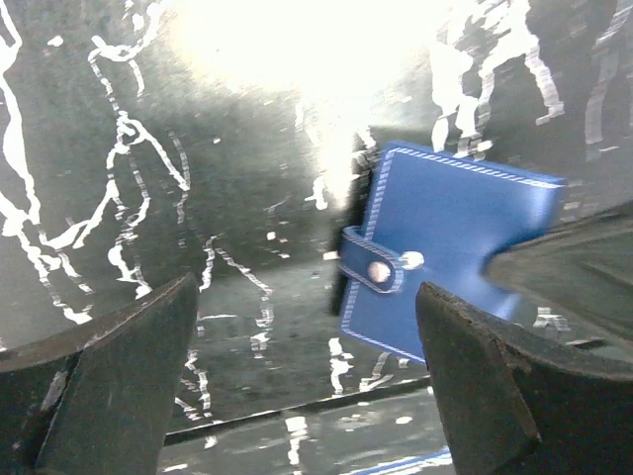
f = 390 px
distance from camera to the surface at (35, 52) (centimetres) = 15.1
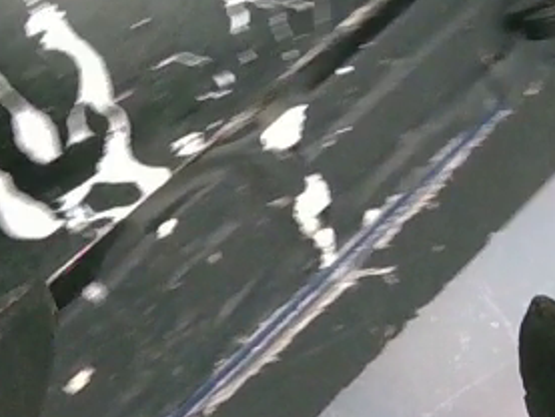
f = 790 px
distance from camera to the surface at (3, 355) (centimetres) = 12.5
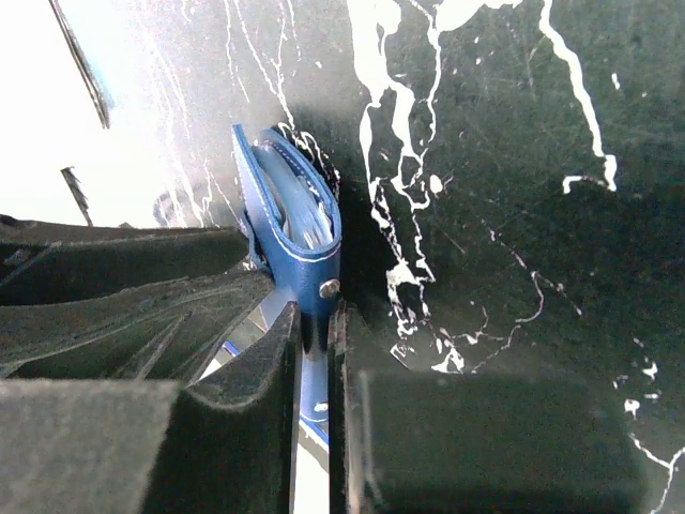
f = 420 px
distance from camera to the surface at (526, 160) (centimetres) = 9.2
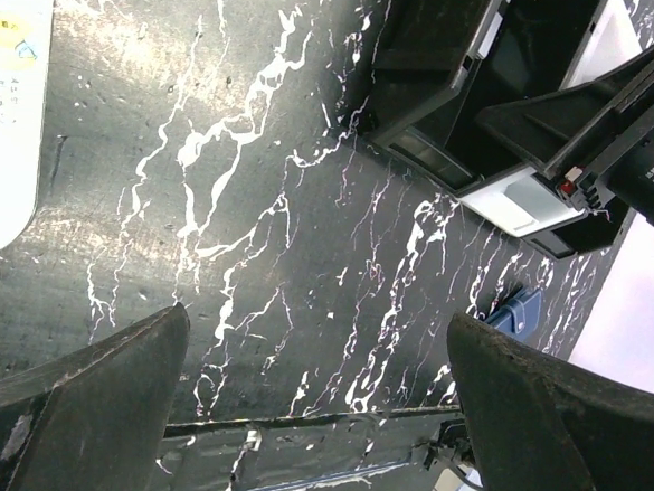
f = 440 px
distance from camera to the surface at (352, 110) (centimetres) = 31.1
